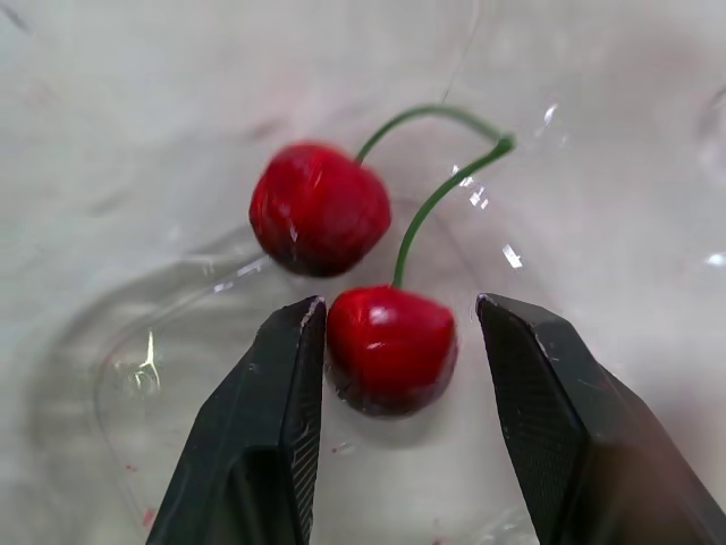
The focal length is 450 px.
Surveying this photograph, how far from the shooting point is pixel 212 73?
0.392 feet

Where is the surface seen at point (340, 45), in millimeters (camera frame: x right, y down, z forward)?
(-6, -64, 122)

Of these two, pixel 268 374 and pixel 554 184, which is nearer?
pixel 268 374

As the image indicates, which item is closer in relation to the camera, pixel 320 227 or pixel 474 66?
pixel 320 227

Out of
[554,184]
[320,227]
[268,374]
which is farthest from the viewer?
[554,184]

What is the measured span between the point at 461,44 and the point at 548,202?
0.167ft

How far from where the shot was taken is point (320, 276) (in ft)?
0.35

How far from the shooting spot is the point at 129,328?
11.2 centimetres

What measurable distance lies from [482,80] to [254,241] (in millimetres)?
76

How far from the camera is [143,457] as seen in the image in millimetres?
108

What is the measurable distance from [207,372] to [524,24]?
0.428 ft

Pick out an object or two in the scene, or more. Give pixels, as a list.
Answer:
- green stem [456, 179]

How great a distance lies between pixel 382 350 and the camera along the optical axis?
87 millimetres

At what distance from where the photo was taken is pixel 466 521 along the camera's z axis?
0.11 metres

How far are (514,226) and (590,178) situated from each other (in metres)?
0.03

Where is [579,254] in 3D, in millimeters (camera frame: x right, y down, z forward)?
(57, -6, 118)

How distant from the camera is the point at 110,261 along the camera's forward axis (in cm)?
11.3

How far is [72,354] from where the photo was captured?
0.362ft
